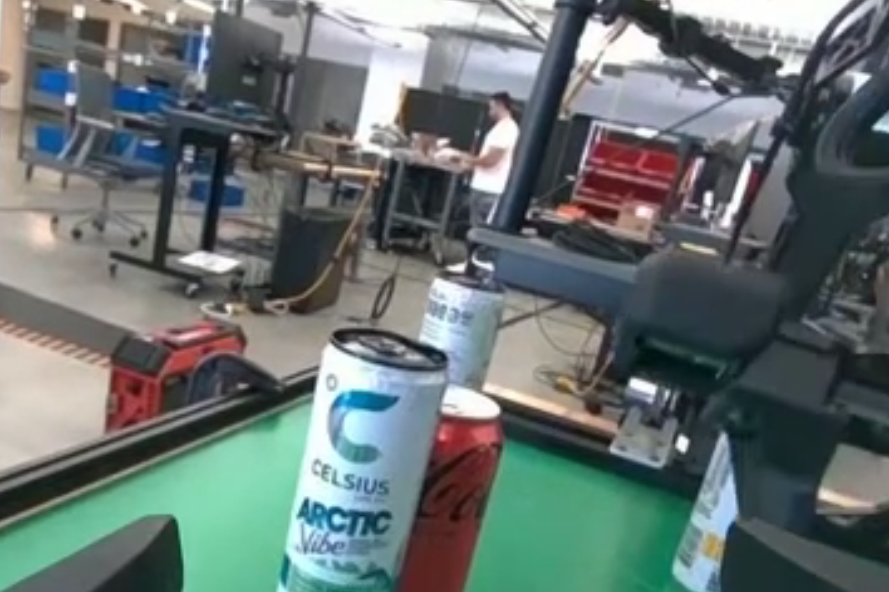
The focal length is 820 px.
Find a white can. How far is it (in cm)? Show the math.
Pixel: (382, 370)
Opposite edges: (297, 486), (412, 511)
Span in pixels = √((412 − 297)² + (511 − 486)²) = 118 px
Actual span ≈ 5.2 cm
Distance = focal length × actual span / span in pixels = 820 × 5.2 / 118 = 36.1 cm
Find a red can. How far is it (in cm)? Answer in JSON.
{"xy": [465, 455], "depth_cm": 40.1}
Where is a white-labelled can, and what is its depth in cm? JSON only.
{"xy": [701, 550], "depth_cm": 53.3}
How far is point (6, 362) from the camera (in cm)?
256.6
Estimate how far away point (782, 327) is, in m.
0.220
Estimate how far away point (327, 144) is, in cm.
418.1
